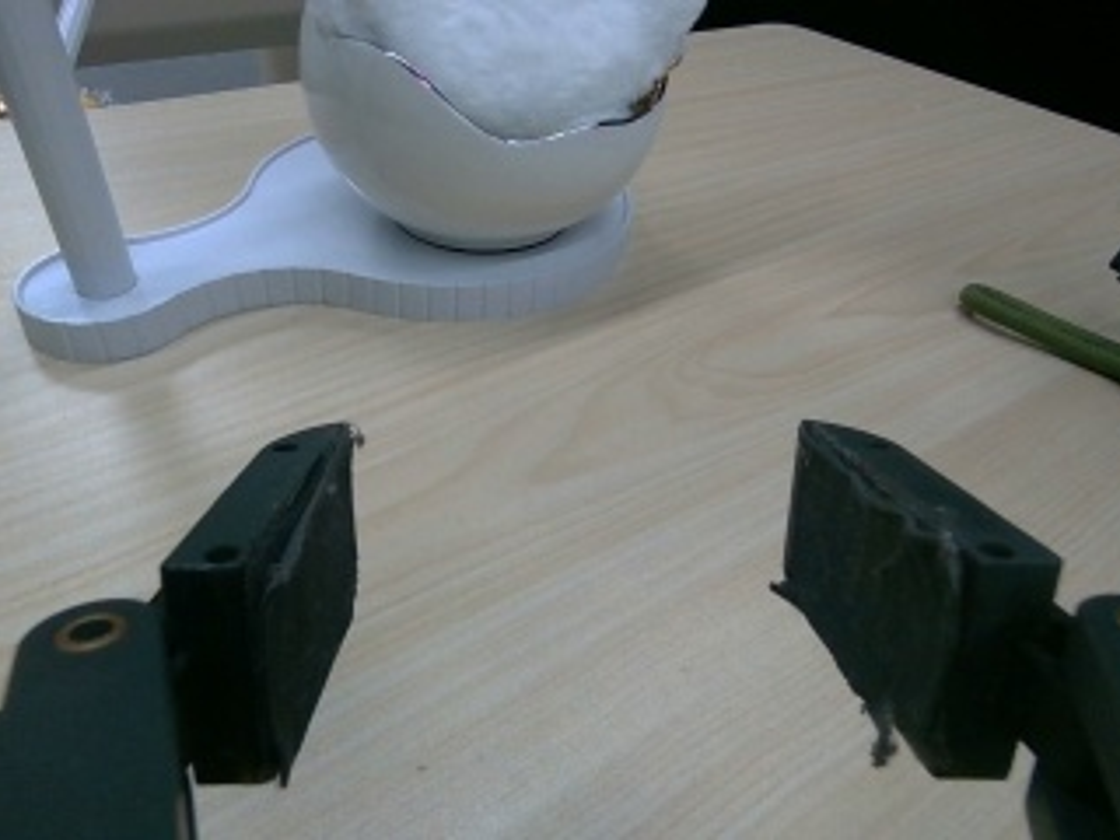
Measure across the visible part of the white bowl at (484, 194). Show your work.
Actual span ~ 11.0 cm
Edges: (310, 105), (612, 194)
Span in pixels = sqrt((612 - 310)**2 + (194 - 105)**2) = 315 px
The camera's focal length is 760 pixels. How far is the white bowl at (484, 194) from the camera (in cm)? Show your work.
Distance = focal length * actual span / span in pixels = 760 * 11.0 / 315 = 26.5 cm
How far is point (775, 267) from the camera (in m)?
0.333
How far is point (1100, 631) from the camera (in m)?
0.062
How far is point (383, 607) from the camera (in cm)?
18.9
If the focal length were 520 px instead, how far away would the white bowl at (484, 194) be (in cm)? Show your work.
Distance = focal length * actual span / span in pixels = 520 * 11.0 / 315 = 18.2 cm
